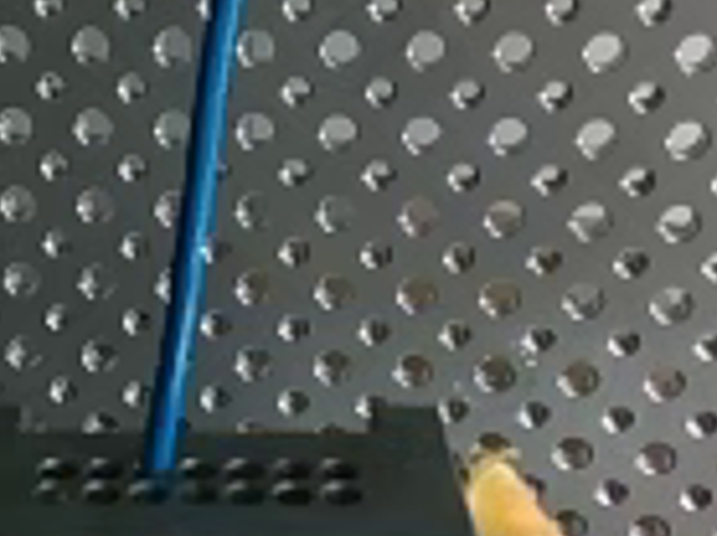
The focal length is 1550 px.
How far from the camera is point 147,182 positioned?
380 millimetres

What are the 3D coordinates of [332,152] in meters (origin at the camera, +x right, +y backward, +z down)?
(-0.006, -0.376, -0.028)

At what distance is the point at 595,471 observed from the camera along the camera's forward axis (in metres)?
0.40

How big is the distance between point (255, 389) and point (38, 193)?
0.244 feet

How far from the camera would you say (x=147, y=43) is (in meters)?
0.37

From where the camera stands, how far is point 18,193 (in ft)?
1.25

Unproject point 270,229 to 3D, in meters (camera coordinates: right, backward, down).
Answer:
(-0.022, -0.383, -0.010)

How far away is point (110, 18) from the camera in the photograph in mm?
368

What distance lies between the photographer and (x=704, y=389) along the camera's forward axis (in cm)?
39.1

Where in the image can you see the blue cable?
[214,110]

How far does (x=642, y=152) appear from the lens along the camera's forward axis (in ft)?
1.23

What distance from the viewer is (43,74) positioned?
373 millimetres
